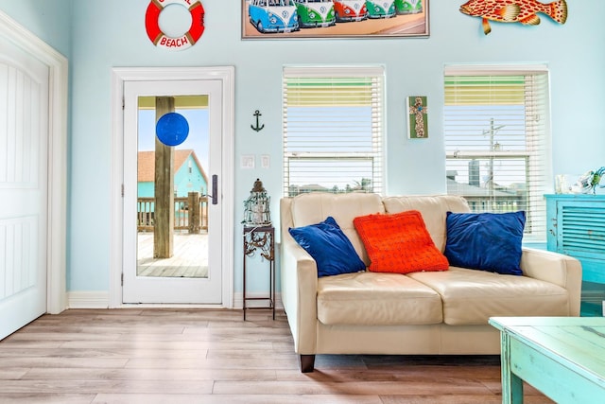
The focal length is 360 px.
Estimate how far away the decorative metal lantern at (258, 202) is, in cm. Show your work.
Endpoints: (257, 178), (260, 225)
Physical size ≈ 38.3 cm
Size in pixels = sqrt((260 - 257)^2 + (225 - 178)^2) = 47 px
Depth = focal length * physical size / size in pixels = 360 * 38.3 / 47 = 293.4 cm
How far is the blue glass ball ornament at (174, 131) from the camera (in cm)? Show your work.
Endpoints: (173, 111), (173, 147)
Physical size ≈ 29.9 cm
Size in pixels = 147 - 111 = 36 px
Depth = focal length * physical size / size in pixels = 360 * 29.9 / 36 = 299.0 cm
